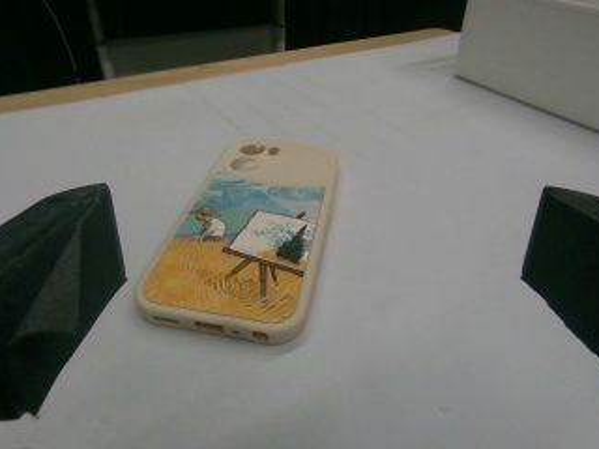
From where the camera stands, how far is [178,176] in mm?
285

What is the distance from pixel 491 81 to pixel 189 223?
36.6cm

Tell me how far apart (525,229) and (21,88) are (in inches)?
65.89

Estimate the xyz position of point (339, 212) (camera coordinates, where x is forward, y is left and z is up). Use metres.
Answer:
(0.261, -0.026, 0.008)

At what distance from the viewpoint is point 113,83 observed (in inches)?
17.79

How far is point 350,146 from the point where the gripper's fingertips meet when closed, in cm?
23.3

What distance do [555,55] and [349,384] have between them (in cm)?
36.7

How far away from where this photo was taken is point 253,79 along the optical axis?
0.440 m

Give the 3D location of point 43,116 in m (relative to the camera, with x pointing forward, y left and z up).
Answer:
(0.348, 0.219, 0.092)

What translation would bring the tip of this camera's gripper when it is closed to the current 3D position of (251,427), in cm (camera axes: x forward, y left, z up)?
(4.6, 2.4, -8.2)

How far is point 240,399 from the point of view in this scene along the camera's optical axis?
0.162 m

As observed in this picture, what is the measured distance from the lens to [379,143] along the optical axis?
1.107 ft

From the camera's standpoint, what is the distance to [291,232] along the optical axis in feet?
0.737

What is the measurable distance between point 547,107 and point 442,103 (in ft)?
0.324

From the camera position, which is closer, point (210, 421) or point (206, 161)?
point (210, 421)

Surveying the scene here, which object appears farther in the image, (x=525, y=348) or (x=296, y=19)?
(x=296, y=19)

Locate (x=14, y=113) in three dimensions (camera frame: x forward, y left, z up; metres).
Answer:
(0.352, 0.247, 0.097)

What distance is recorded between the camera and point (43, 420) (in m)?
0.152

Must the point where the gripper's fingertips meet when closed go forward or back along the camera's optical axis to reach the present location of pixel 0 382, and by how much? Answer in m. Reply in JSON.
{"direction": "back", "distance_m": 0.053}

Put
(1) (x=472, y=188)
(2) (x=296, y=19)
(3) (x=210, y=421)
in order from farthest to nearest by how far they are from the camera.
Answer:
(2) (x=296, y=19) > (1) (x=472, y=188) > (3) (x=210, y=421)

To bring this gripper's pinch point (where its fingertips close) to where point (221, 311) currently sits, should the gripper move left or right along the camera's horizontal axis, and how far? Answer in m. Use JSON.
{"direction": "left", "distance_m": 0.040}

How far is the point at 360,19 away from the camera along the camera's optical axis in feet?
5.252

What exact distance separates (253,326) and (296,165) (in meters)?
0.137

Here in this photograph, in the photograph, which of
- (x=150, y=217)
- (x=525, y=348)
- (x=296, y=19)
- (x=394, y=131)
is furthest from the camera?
(x=296, y=19)

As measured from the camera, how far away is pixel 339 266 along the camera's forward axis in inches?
8.78

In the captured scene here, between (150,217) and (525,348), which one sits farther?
(150,217)

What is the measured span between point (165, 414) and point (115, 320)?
55 millimetres
